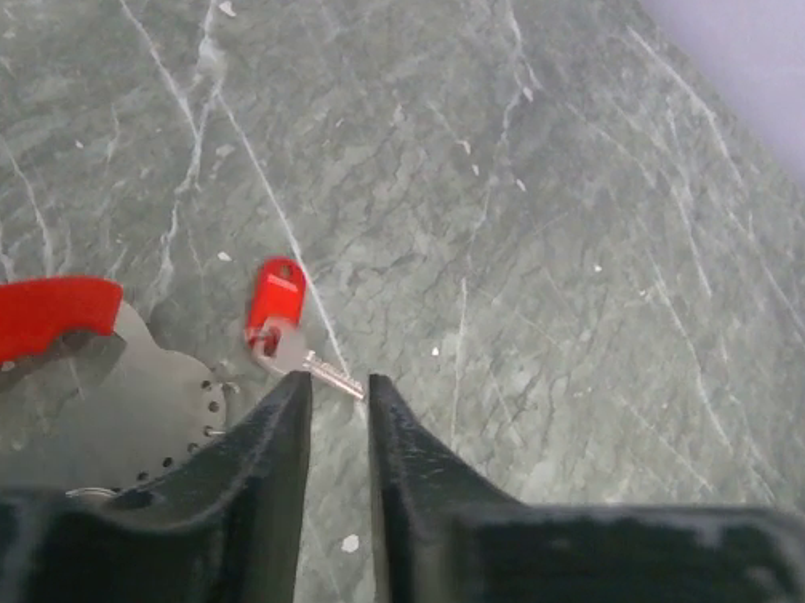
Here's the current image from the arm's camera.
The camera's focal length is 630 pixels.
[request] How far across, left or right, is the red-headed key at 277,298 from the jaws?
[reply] Left by 4.0 cm
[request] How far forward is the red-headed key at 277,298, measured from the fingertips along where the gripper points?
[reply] 9.7 cm
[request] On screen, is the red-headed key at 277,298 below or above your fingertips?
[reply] Above
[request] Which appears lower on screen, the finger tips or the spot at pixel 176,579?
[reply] The spot at pixel 176,579
